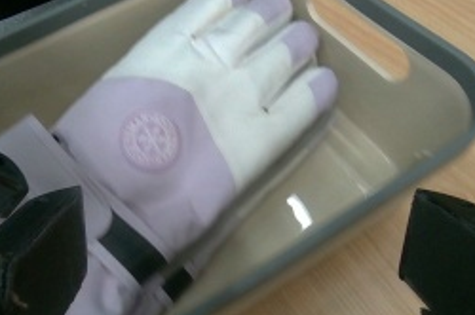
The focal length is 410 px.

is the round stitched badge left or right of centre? left
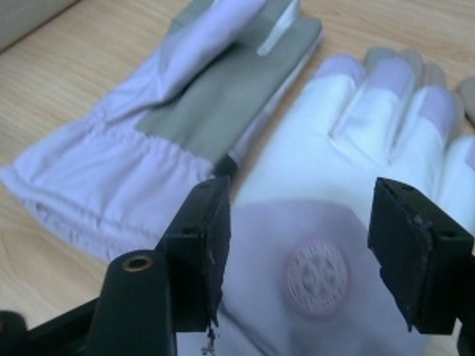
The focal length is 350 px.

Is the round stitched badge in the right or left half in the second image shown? right
